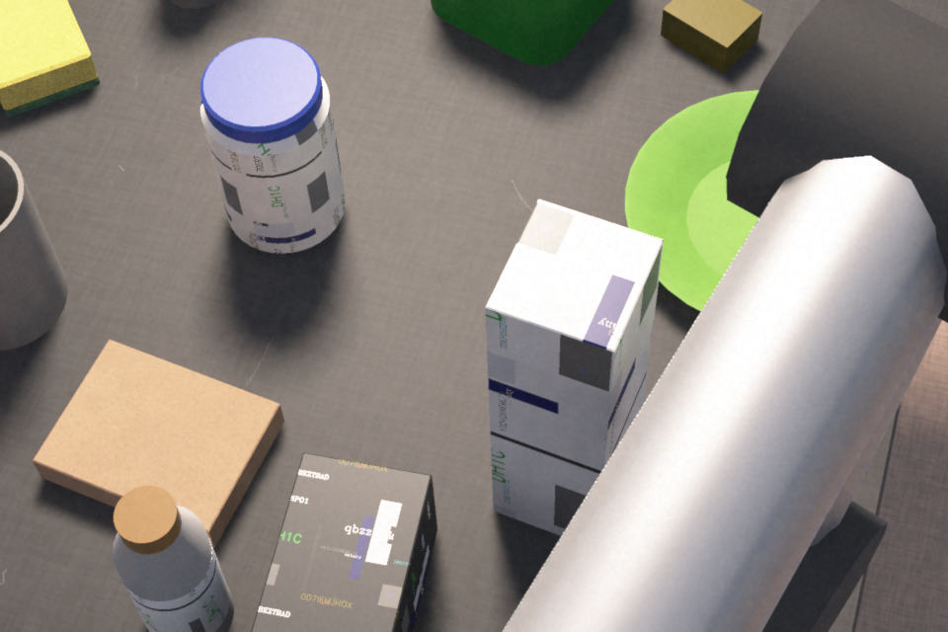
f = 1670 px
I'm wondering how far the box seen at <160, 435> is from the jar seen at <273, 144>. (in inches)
6.8 inches.
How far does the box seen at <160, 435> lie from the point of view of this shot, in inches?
36.6 inches.
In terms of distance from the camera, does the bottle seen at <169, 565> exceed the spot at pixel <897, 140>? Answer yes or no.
Yes.
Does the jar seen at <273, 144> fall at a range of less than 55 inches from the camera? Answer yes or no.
Yes.
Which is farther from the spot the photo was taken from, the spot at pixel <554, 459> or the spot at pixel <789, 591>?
The spot at pixel <554, 459>.
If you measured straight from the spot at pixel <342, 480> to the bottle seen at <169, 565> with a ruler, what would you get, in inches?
4.1 inches.
